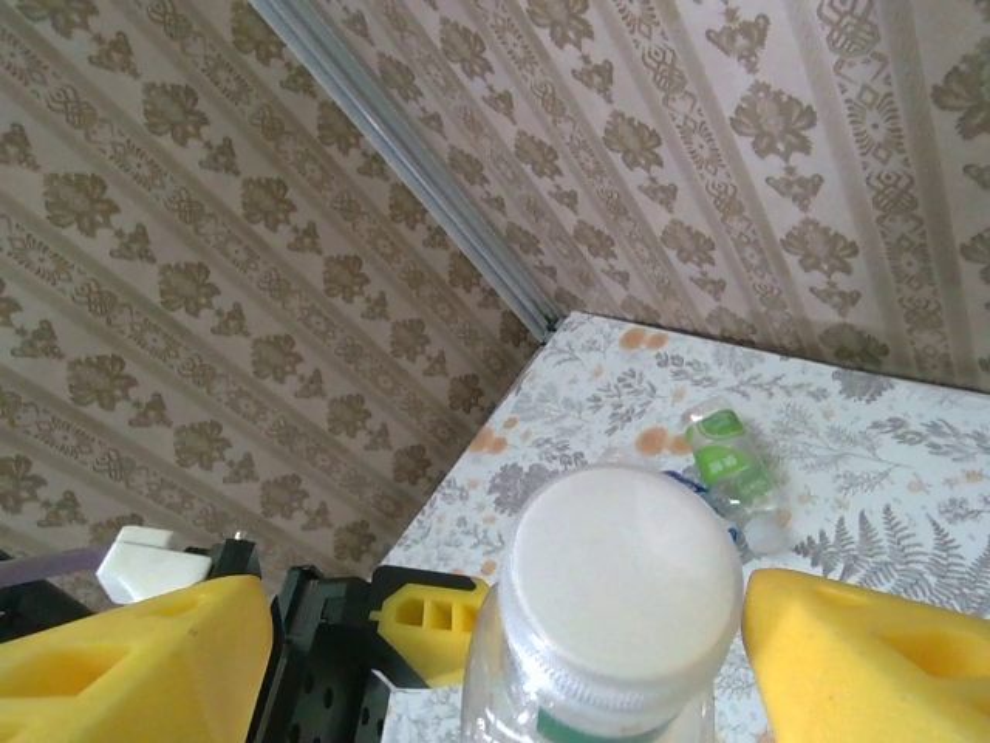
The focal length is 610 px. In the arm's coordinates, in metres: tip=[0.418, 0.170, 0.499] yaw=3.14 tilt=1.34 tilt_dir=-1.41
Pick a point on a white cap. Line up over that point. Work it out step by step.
White cap: at (627, 573)
Spot straight below the gripper: below the picture
Error right in the picture ≈ 0.019 m
Error up in the picture ≈ -0.001 m
Picture right, in the arm's axes = (cos(yaw), sin(yaw)) = (cos(3.14), sin(3.14)) = (-1.000, 0.002)
Picture up, in the arm's axes = (-sin(yaw), cos(yaw)) = (-0.002, -1.000)
Move = error right × picture right + error up × picture up = 0.019 × (-1.000, 0.002) + (-0.001) × (-0.002, -1.000) = (-0.019, 0.001) m
Goal = tip + move = (0.418, 0.170) + (-0.019, 0.001) = (0.399, 0.171) m
Length of the move = √((-0.019)² + 0.001²) = 0.019 m
Lined up to begin with (within 0.02 m)? 0.019 < 0.02, so yes
